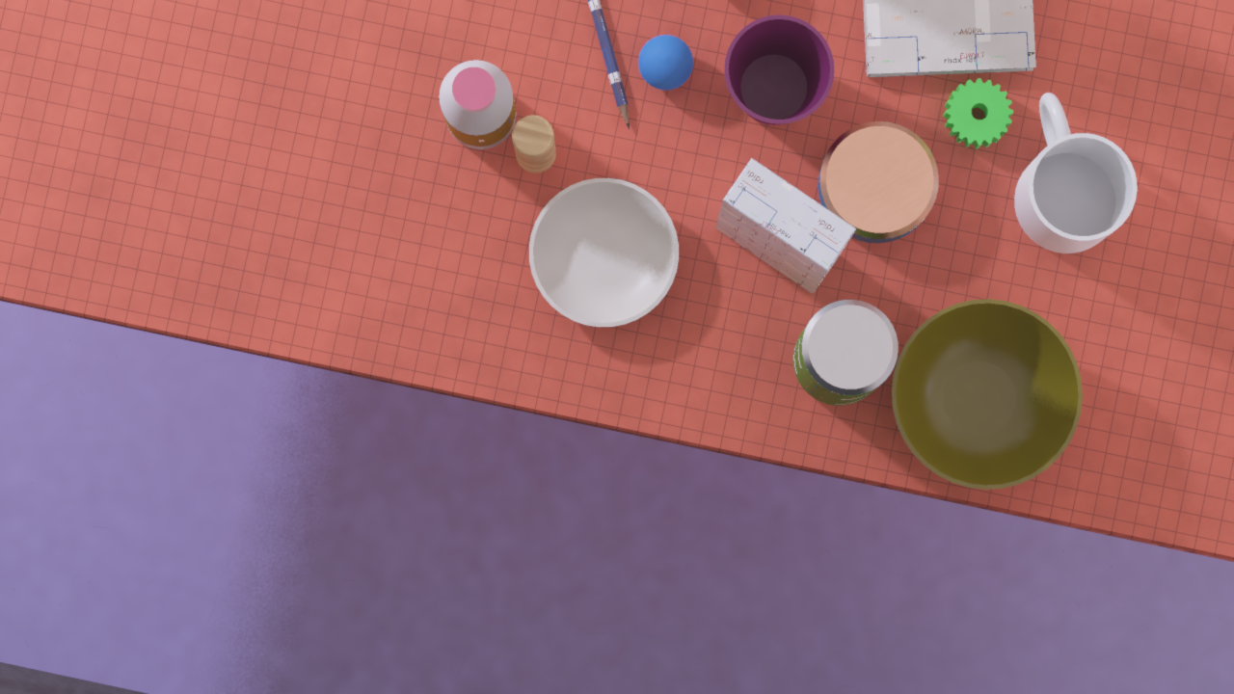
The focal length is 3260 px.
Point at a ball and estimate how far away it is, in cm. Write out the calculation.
Pixel: (665, 62)
Endpoints: (665, 35), (665, 90)
Span in the image = 90 - 35 = 55 px
True span ≈ 3.9 cm
Distance from the camera = focal length * true span / span in the image = 3260 * 3.9 / 55 = 231.2 cm
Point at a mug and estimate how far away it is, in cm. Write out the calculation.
Pixel: (1073, 186)
Endpoints: (1059, 252), (1092, 134)
Span in the image = sqrt((1092 - 1059)^2 + (252 - 134)^2) = 123 px
True span ≈ 8.7 cm
Distance from the camera = focal length * true span / span in the image = 3260 * 8.7 / 123 = 230.6 cm
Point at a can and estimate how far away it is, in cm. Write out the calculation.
Pixel: (845, 352)
Endpoints: (811, 319), (878, 386)
Span in the image = sqrt((878 - 811)^2 + (386 - 319)^2) = 95 px
True span ≈ 6.5 cm
Distance from the camera = focal length * true span / span in the image = 3260 * 6.5 / 95 = 223.1 cm
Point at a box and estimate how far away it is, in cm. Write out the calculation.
Pixel: (783, 226)
Endpoints: (730, 190), (834, 261)
Span in the image = sqrt((834 - 730)^2 + (261 - 190)^2) = 126 px
True span ≈ 8.4 cm
Distance from the camera = focal length * true span / span in the image = 3260 * 8.4 / 126 = 217.3 cm
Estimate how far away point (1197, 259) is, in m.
2.359
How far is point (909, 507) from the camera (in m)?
3.059
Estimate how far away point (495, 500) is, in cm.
305.9
